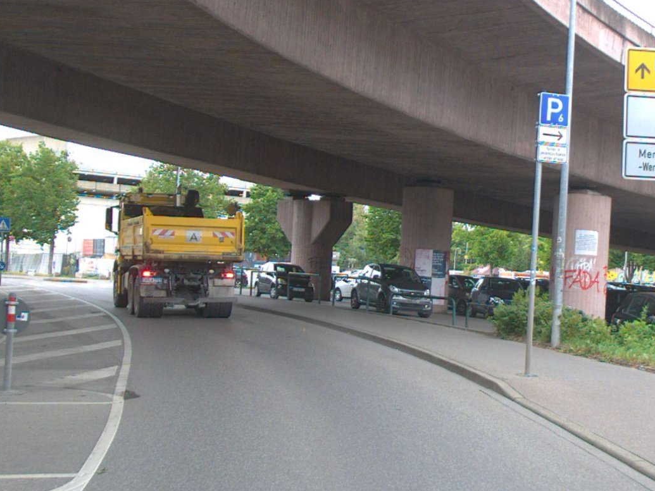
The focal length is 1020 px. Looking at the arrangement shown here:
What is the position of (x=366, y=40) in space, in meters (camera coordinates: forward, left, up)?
(24.86, -0.94, 4.72)

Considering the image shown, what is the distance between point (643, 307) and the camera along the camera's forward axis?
17.2 meters

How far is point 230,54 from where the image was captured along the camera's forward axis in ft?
74.4

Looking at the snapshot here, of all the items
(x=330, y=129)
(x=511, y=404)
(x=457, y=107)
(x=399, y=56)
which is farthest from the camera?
(x=330, y=129)

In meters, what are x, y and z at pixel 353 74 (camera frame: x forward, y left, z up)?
(24.46, -0.63, 3.86)

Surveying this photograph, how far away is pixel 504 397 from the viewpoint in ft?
38.8

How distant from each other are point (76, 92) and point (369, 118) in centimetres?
1366

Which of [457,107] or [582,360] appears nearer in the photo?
[582,360]

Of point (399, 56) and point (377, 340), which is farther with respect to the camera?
point (399, 56)

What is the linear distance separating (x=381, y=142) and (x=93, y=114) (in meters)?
11.4

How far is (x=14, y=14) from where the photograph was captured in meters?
22.2

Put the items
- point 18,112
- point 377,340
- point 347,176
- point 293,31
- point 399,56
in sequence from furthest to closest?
point 347,176 > point 18,112 > point 399,56 > point 293,31 > point 377,340

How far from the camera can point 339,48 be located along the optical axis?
23912 mm

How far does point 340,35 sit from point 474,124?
22.0 ft

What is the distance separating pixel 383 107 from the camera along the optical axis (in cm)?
2612

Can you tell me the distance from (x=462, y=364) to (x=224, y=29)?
911 cm

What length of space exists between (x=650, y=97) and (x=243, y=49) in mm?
9200

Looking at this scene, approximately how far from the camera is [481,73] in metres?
29.3

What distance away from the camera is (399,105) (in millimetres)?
26183

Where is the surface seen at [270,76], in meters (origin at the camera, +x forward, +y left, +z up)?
(24.47, 1.31, 3.80)

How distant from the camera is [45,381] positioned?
518 inches

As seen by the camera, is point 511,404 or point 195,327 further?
point 195,327

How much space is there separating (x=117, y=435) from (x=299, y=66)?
14.6 metres
